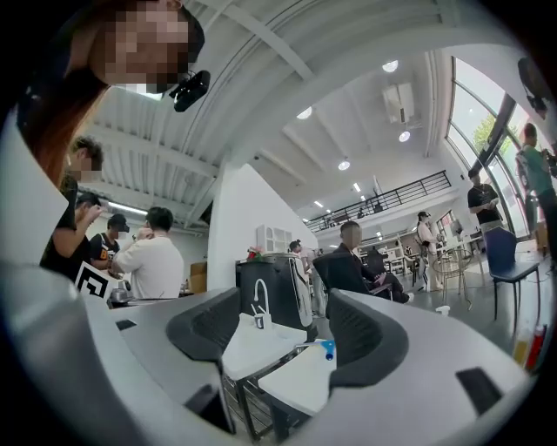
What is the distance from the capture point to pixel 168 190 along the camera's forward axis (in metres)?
2.465

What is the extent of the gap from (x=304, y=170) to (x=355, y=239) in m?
6.330

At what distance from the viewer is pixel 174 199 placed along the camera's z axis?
9.231ft

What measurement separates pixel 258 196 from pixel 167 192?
2.270m

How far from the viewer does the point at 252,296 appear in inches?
46.94

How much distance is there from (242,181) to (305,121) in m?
3.676

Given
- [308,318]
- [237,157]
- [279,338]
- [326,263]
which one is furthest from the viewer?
[237,157]

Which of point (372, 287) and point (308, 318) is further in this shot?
point (308, 318)

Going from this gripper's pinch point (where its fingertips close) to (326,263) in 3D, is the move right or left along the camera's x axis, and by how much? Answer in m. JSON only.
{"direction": "right", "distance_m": 0.419}

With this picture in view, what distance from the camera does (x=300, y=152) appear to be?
18.616 ft

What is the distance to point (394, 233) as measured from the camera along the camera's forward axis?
16.900ft

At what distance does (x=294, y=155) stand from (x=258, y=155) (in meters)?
1.714

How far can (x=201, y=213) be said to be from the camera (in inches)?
123.34

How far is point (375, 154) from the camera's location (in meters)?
5.103

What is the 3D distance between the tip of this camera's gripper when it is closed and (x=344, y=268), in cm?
103.4

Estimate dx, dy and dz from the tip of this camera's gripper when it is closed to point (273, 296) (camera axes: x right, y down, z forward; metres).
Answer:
(-0.047, 0.616, 1.023)

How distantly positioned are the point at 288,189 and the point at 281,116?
667.6 centimetres

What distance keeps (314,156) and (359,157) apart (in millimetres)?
2326

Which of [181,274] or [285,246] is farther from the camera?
[285,246]

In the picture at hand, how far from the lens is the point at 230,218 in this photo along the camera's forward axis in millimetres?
1563

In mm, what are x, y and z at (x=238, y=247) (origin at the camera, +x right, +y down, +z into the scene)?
(-503, 286, 1544)

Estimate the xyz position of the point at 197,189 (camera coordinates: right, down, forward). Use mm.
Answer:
(-1825, -778, 2631)

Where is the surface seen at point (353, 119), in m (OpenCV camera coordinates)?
(2.873, -4.048, 3.920)

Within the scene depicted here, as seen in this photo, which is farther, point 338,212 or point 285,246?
point 338,212

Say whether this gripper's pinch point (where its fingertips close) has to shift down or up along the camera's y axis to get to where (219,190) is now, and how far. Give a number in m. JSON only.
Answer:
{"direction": "up", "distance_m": 0.504}

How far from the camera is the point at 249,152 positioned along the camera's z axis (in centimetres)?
165.1

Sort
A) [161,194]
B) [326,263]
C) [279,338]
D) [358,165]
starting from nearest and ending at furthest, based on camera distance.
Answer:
[279,338]
[326,263]
[161,194]
[358,165]
